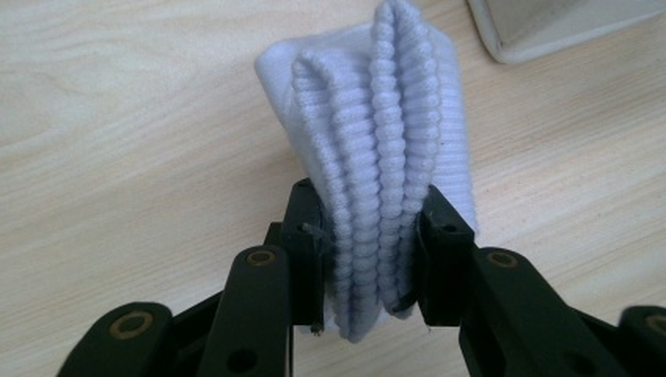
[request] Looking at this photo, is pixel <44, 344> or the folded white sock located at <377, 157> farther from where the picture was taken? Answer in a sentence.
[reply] Pixel <44, 344> is the farther one.
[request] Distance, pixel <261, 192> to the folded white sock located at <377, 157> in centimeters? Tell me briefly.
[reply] 8.3 cm
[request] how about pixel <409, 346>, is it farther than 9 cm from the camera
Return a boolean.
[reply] true
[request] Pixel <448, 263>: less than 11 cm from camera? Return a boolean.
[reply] true
